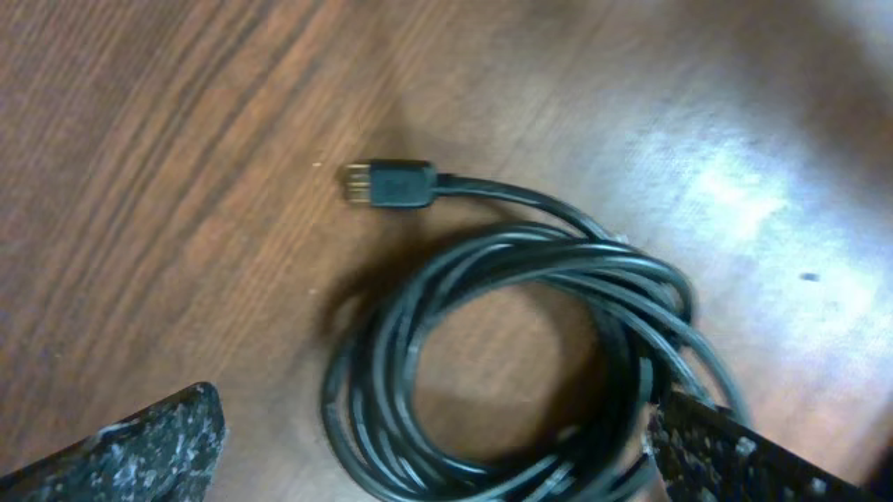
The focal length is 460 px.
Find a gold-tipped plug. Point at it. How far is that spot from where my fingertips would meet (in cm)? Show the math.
Where the fingertips would meet: pixel (442, 412), depth ~ 9.5 cm
Gold-tipped plug: pixel (357, 195), depth ~ 15.3 cm
Forward = object depth - fingertip depth = 15.3 - 9.5 = 5.8 cm
Right of the fingertips ~ -2.9 cm
Down from the fingertips ~ -5.3 cm
Straight-line distance = sqrt(forward**2 + right**2 + down**2) = sqrt(5.8**2 + (-2.9)**2 + (-5.3)**2) = 8.4 cm
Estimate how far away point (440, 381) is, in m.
0.172
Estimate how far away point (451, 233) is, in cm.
16.2
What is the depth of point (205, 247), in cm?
14.7
